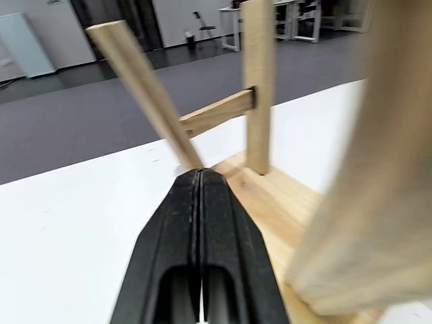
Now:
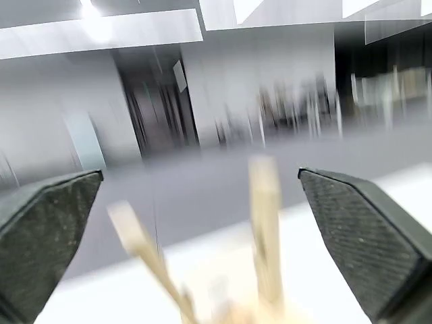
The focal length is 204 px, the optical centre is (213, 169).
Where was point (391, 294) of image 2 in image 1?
on the gripper
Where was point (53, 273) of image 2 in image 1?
on the gripper
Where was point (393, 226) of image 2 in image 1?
on the gripper
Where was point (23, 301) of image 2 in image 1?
on the gripper
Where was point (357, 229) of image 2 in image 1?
on the gripper
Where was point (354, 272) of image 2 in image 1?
on the gripper
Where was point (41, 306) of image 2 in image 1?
on the gripper
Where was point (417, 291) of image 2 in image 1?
on the gripper
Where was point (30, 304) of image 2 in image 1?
on the gripper
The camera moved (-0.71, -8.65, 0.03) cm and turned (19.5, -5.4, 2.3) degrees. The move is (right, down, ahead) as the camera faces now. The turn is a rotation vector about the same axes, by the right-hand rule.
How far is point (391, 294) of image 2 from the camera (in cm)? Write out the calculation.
Same point in image 1: it moves with the camera, so can't triangulate
Depth ~ 5.2 cm
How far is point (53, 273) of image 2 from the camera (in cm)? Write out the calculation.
Same point in image 1: it moves with the camera, so can't triangulate
Depth ~ 6.7 cm
